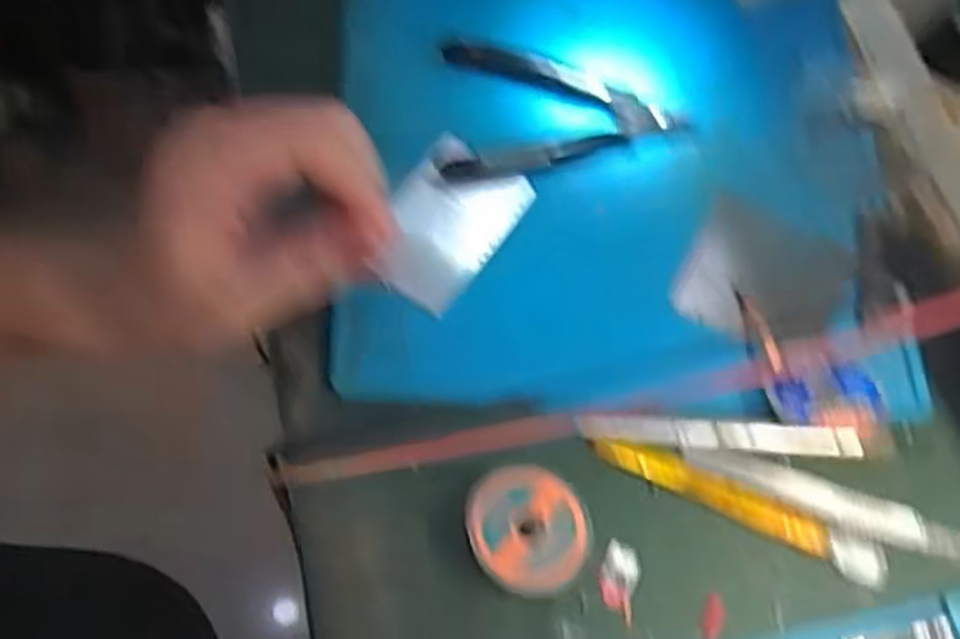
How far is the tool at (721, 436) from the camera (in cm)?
35.5
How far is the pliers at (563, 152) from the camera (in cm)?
41.2
